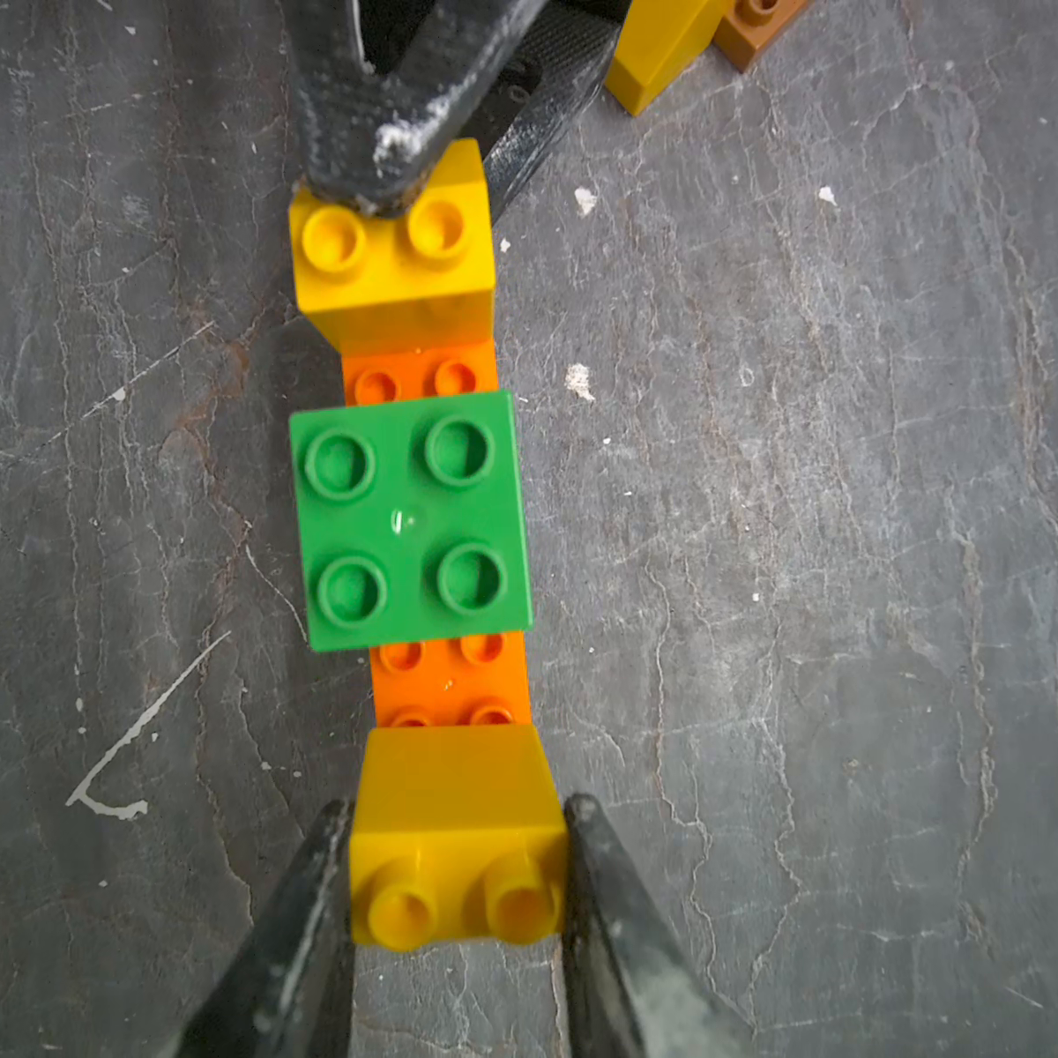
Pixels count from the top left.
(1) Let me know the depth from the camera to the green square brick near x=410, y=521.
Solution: It's 9.4 centimetres away.
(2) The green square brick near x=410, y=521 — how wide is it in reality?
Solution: It's about 3.5 centimetres across.
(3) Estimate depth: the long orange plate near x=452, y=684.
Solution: Looks like 11.0 centimetres.
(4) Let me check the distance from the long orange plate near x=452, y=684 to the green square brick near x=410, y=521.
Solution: About 3.4 centimetres apart.
